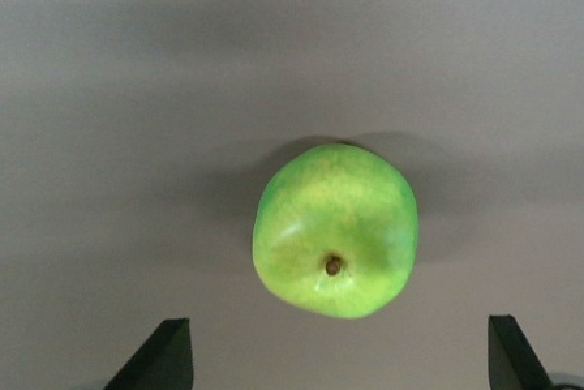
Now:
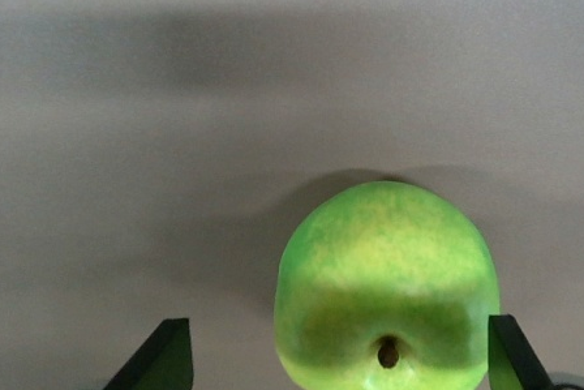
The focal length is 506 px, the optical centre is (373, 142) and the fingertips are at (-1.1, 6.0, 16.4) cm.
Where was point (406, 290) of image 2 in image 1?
[340, 218]
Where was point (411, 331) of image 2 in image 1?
[345, 248]
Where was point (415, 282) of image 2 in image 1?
[346, 213]
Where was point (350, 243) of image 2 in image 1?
[301, 187]
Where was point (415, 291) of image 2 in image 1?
[346, 219]
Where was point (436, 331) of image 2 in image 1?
[363, 247]
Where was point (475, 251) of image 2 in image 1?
[394, 192]
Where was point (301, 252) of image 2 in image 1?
[270, 195]
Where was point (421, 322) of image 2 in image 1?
[352, 241]
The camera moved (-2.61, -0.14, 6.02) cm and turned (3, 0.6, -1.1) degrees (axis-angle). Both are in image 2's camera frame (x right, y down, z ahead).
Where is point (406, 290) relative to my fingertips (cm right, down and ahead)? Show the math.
Match in image 1: (340, 218)
Lens distortion: small
Without the rotation = (340, 218) rotated by (-3, -0.6, 1.1) degrees = (333, 245)
Shift in x = 333 - 406 = -73 px
Pixels from centre = 333 - 373 = -40 px
Depth = (focal length * move right - pixels from centre * move ahead) / shift = (506 * (-2.61) - (-40) * 6.02) / (-73) = (-1320.66 - (-240.8)) / (-73) = -1079.86 / (-73) = 14.8 cm
Right of the camera = (x - centre x) * depth / focal length = (406 - 373) * 14.8 / 506 = 1.0 cm
Down from the camera = (y - centre y) * depth / focal length = (290 - 142) * 14.8 / 506 = 4.3 cm
Offset = (right, down, depth) - fingertips = (1.0, 4.3, 14.8) - (-1.1, 6.0, 16.4) = (2.1, -1.7, -1.6) cm
Between the fingers? no
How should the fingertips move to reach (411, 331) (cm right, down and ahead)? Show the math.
Match in image 1: (345, 248)
Lens distortion: small
Without the rotation = (345, 248) rotated by (-3, -0.6, 1.1) degrees = (337, 275)
Shift in x = 337 - 411 = -74 px
Pixels from centre = 337 - 373 = -36 px
Depth = (focal length * move right - pixels from centre * move ahead) / shift = (506 * (-2.61) - (-36) * 6.02) / (-74) = (-1320.66 - (-216.72)) / (-74) = -1103.94 / (-74) = 14.9 cm
Right of the camera = (x - centre x) * depth / focal length = (411 - 373) * 14.9 / 506 = 1.1 cm
Down from the camera = (y - centre y) * depth / focal length = (331 - 142) * 14.9 / 506 = 5.6 cm
Offset = (right, down, depth) - fingertips = (1.1, 5.6, 14.9) - (-1.1, 6.0, 16.4) = (2.2, -0.4, -1.5) cm
Between the fingers? maybe
